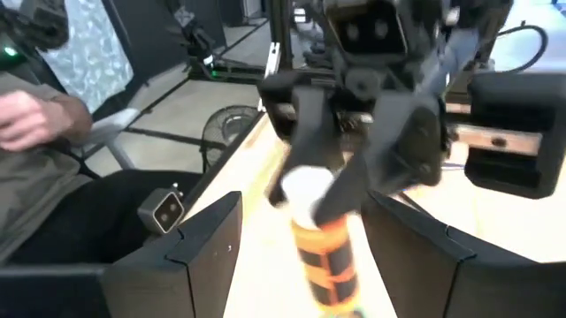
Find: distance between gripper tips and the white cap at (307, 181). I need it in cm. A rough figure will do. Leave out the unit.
4
